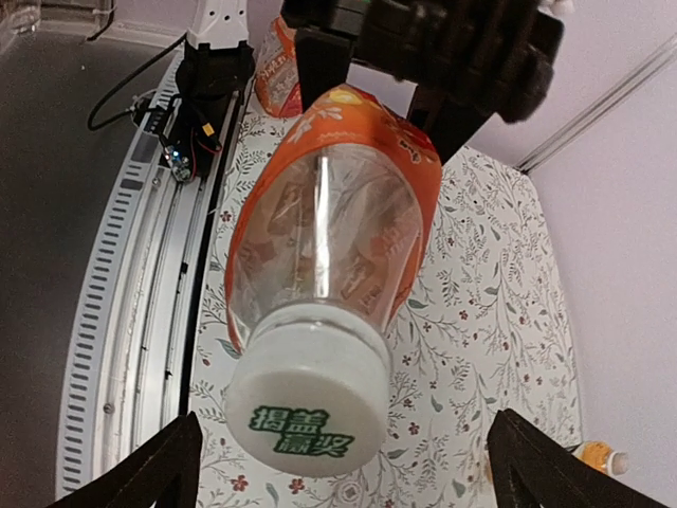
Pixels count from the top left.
Prompt: To focus on the cap seen at column 307, row 406 instead of the bottle seen at column 330, row 235, should a photographer set the lens nearer or farther?
Response: Nearer

Prompt: Which would a lidar pulse from the camera bounce back from later: the bottle seen at column 330, row 235 or the cap seen at column 307, row 406?
Response: The bottle

